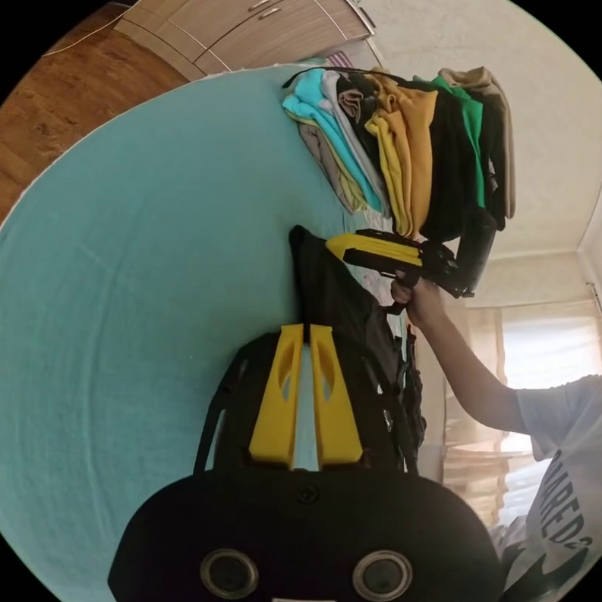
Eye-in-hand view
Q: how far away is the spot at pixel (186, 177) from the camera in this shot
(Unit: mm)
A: approximately 121 mm
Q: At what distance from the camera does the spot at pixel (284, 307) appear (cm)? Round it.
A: approximately 18 cm
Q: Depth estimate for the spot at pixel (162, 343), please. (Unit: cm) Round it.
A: approximately 9 cm
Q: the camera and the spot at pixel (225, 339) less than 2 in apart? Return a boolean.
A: false
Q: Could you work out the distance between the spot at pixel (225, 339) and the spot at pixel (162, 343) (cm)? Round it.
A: approximately 4 cm
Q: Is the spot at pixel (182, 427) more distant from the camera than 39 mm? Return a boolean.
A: true
